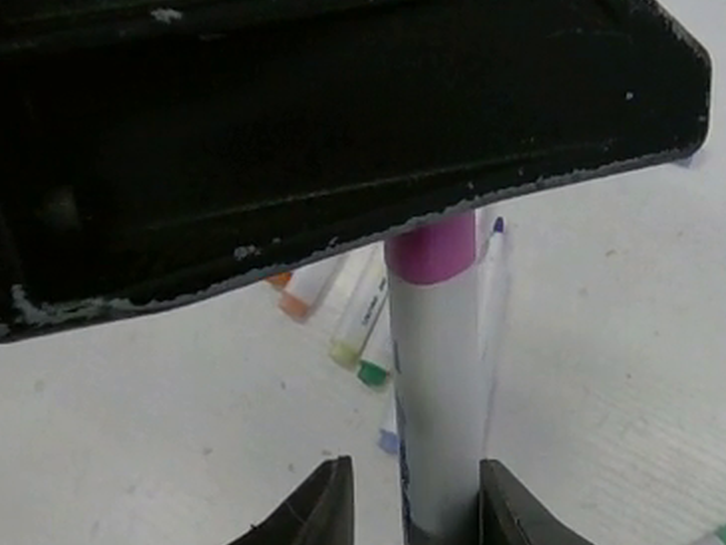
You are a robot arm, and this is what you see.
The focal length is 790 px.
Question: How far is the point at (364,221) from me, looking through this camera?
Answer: About 3.1 inches.

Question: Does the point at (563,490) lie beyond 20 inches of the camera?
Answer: No.

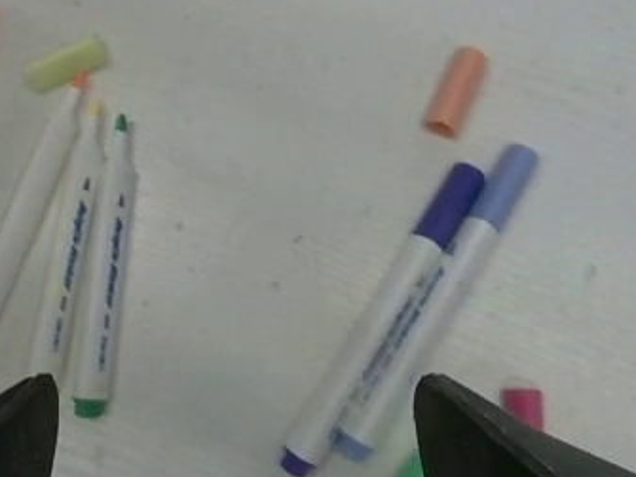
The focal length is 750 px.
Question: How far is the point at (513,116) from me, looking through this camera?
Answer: About 10.9 inches.

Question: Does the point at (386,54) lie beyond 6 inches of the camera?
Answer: Yes.

